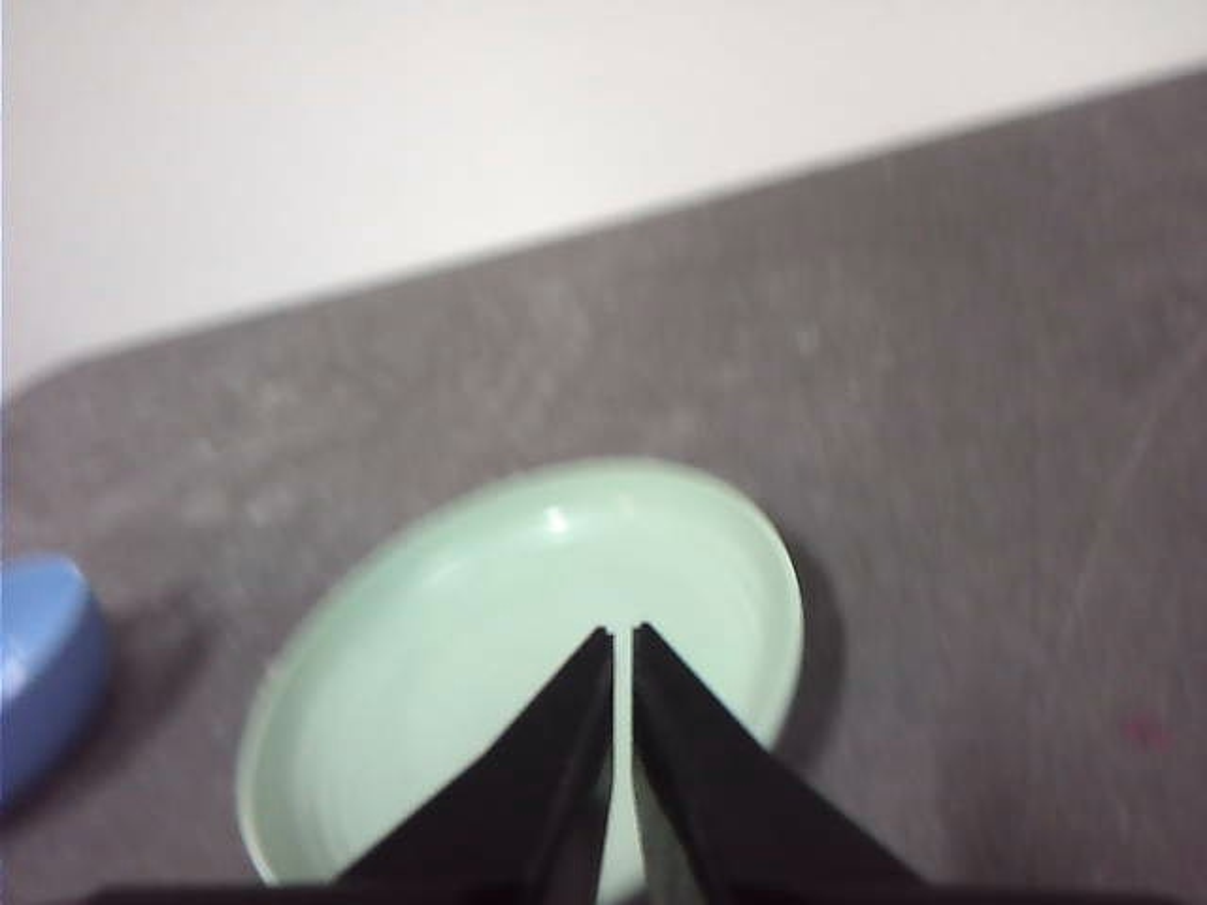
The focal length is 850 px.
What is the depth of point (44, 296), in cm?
83.5
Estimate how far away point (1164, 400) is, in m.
0.33
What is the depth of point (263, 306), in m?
0.81
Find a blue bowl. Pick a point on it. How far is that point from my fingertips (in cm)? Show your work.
Where the fingertips would meet: pixel (625, 653), depth ≈ 12.3 cm
Blue bowl: pixel (42, 670), depth ≈ 33.2 cm
Forward = object depth - fingertip depth = 33.2 - 12.3 = 20.9 cm
Right of the fingertips ≈ -22.6 cm
Down from the fingertips ≈ 5.6 cm
Total distance = √(forward² + right² + down²) = √(20.9² + (-22.6)² + 5.6²) = 31.3 cm
